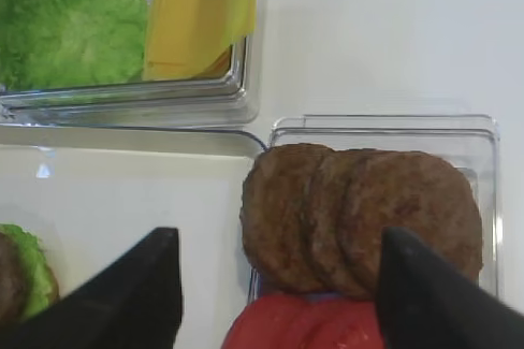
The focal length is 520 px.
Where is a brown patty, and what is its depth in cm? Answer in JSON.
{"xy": [410, 190], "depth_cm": 30.5}
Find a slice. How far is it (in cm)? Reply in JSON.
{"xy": [250, 344], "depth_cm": 27.8}
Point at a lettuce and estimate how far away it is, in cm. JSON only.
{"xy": [53, 30], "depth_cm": 41.4}
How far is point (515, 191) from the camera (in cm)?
32.8
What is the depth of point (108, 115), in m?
0.395
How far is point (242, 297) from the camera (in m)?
0.345
